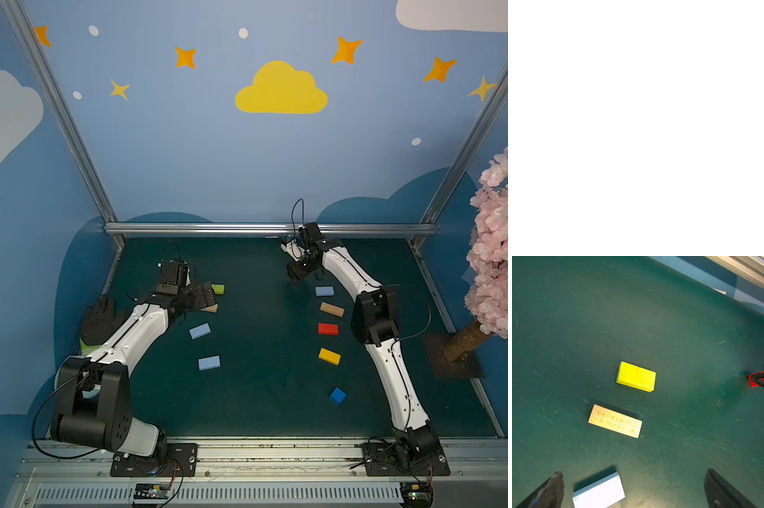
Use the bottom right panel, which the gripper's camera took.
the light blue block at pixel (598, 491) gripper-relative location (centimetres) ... left: 4.6, then down: 9.9, then forward: 3.8
